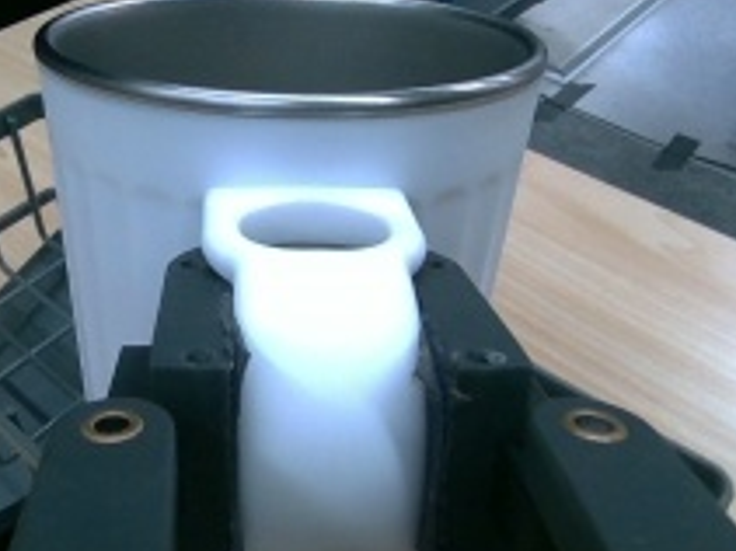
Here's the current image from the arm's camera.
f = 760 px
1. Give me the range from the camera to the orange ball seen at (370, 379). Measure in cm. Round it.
orange ball not found
2. Looking from the camera, how much further away is the surface at (716, 312) than the mug seen at (287, 172) in cm? Round it.
24 cm
3. Distance from the surface at (357, 367) to the surface at (619, 137) in cm? Round it.
162 cm
